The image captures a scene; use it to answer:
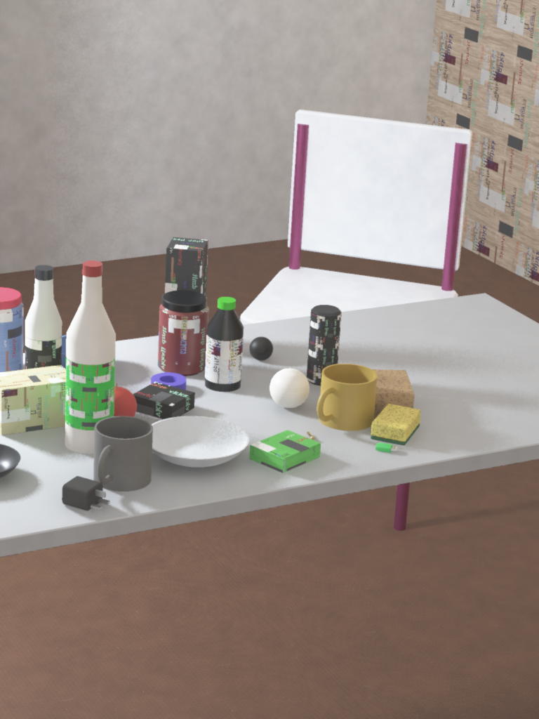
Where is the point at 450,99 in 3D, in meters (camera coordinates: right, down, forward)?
(0.611, -0.880, 6.150)

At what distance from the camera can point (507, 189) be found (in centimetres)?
593.7

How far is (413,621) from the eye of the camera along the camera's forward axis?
3.785m

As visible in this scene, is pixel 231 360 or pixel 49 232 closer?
pixel 231 360

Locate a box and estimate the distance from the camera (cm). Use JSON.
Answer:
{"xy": [164, 401], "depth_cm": 298.5}

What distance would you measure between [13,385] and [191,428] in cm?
29.1

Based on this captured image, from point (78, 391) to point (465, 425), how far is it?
0.664 meters

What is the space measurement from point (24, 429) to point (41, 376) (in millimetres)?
91

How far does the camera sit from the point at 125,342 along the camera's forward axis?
10.845ft

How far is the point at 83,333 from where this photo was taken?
2780mm

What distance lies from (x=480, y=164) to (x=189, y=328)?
3096 mm

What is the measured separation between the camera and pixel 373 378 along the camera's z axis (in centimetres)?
301.3

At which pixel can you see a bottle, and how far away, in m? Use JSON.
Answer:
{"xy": [89, 364], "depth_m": 2.792}

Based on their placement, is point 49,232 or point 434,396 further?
point 49,232

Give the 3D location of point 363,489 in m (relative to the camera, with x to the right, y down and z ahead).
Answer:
(0.148, 0.204, 2.841)

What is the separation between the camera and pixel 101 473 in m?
2.682

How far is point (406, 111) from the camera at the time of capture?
6238 millimetres

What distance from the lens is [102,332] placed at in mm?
2785

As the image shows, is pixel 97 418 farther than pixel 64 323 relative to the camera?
No
